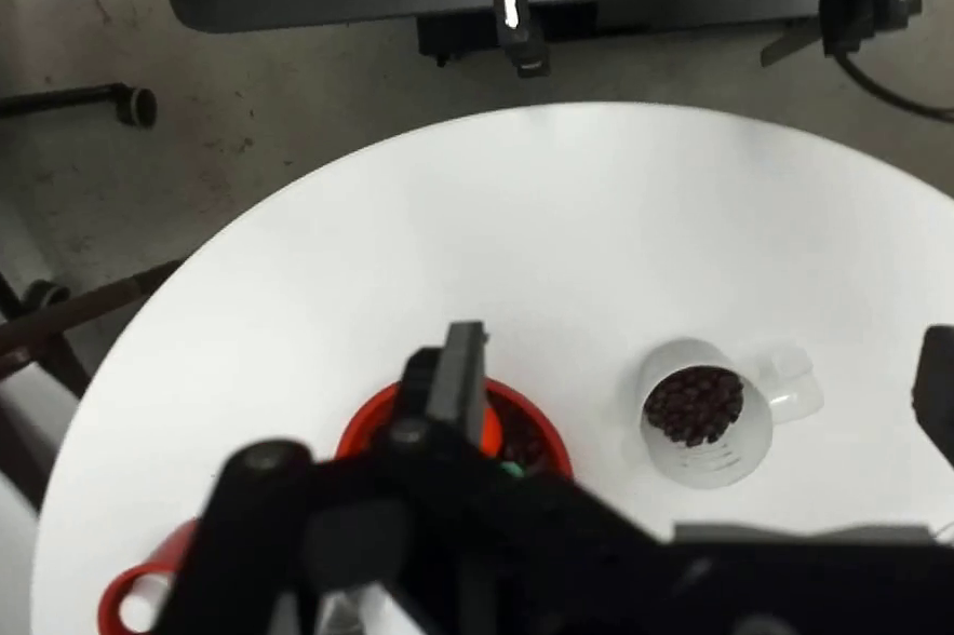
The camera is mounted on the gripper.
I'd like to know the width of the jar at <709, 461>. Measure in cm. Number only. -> 11.9
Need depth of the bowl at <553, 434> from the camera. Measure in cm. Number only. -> 54.5
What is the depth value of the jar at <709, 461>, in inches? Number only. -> 23.0
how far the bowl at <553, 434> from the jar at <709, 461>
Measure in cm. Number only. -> 12.4
